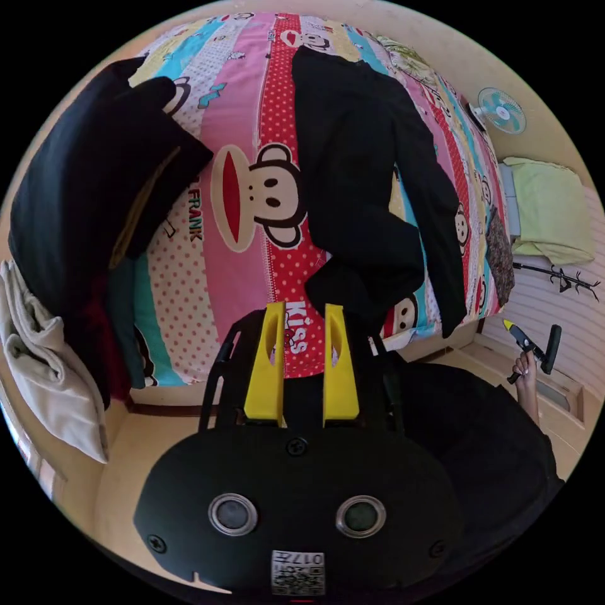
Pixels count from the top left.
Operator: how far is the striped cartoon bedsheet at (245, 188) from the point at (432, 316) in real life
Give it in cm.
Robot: My estimate is 47.5 centimetres.
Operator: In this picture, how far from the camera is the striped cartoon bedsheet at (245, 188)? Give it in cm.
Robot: I'd estimate 21.7 centimetres.
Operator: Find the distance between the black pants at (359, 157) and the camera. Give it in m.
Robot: I'd say 0.230 metres.
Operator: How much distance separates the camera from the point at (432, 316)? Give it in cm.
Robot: About 37.6 centimetres.
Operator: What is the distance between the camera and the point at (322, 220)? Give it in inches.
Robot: It's 9.7 inches away.
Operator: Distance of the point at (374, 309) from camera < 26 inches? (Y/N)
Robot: Y.
